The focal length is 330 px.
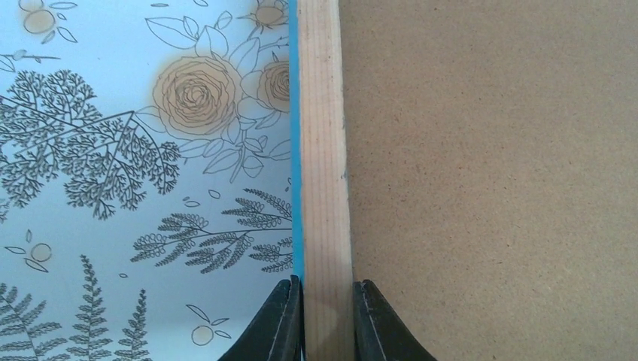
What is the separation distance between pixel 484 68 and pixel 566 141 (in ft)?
0.174

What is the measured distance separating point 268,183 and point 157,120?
57 millimetres

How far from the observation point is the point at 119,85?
145 millimetres

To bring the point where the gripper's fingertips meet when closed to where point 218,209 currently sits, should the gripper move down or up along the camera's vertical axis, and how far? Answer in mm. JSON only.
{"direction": "up", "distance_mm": 21}

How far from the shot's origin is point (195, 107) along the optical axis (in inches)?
5.81

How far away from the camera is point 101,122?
0.141 m

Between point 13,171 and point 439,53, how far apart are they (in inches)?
7.65

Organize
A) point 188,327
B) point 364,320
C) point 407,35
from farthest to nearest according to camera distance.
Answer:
point 407,35 > point 188,327 > point 364,320

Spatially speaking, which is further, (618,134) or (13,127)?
(618,134)

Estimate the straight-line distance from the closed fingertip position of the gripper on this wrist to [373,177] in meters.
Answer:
0.064

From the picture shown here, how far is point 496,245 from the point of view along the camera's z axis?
0.146m

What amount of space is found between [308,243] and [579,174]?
146 mm

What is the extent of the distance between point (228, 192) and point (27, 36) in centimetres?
11.4

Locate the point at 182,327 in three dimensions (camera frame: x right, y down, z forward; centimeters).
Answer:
(-5.6, 6.1, 13.2)

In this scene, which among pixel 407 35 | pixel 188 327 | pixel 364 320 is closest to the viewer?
pixel 364 320

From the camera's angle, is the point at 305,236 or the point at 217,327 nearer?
the point at 305,236

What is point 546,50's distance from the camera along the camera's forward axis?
0.160 m

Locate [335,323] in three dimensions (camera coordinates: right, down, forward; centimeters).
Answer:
(0.4, 3.7, 8.3)

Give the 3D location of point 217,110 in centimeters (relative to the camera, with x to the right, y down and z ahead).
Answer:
(-4.7, -3.2, 14.9)

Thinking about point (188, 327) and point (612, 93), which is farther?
point (612, 93)

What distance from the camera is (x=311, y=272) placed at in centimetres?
8.4

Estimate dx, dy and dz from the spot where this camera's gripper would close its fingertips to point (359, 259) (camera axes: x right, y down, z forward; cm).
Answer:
(1.5, 0.0, 4.4)

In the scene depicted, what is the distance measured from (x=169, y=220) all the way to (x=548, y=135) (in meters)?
0.179

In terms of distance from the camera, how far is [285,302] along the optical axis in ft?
0.247

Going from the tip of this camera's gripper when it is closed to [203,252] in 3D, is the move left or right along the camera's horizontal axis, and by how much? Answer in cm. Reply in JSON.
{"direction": "left", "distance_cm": 5.1}

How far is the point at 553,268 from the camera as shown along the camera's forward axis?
0.148 m

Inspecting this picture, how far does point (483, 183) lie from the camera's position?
0.148m
